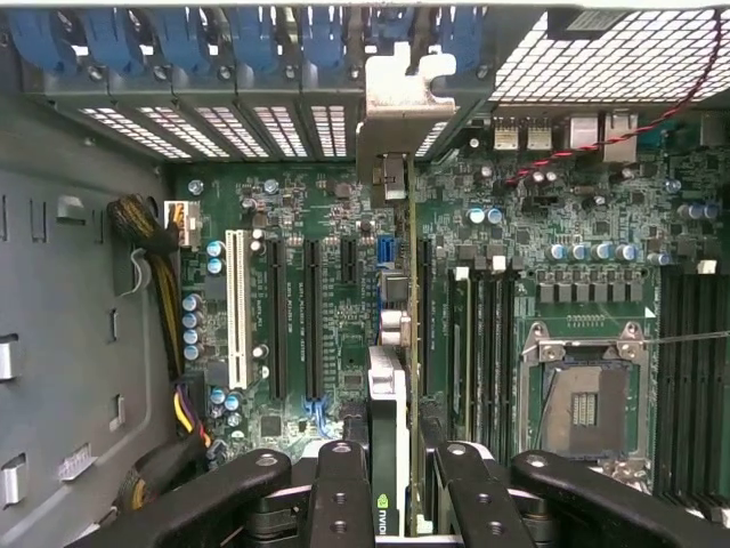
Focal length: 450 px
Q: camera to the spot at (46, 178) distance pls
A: 152 millimetres
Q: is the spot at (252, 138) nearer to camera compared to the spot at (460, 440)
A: yes
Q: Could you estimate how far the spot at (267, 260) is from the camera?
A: 246 millimetres
